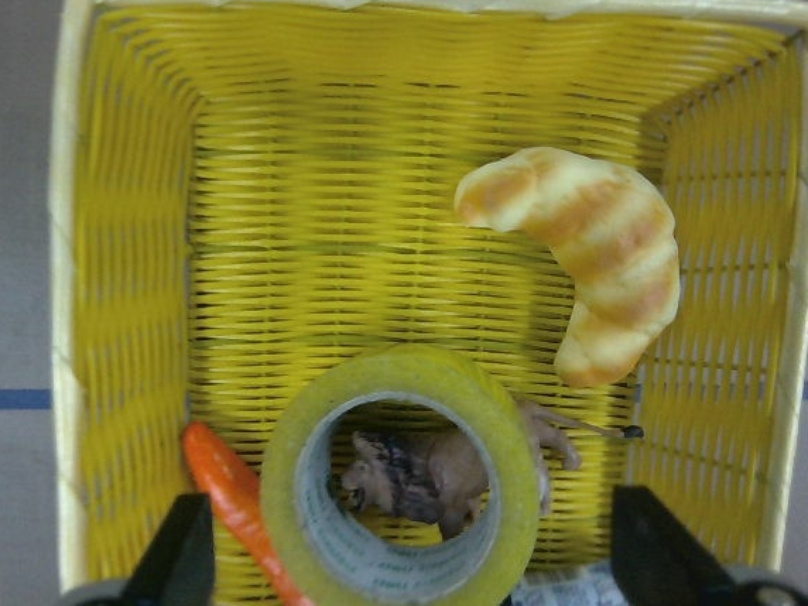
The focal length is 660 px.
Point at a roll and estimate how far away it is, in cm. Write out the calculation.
Pixel: (338, 562)
Opposite edges: (262, 473), (534, 476)
Span in the image = √((534 - 262)² + (476 - 473)²) = 272 px
Real span ≈ 10.6 cm
Depth = focal length × real span / span in the image = 660 × 10.6 / 272 = 25.7 cm
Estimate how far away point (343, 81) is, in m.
0.282
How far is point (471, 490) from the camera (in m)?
0.290
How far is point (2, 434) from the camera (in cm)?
31.2
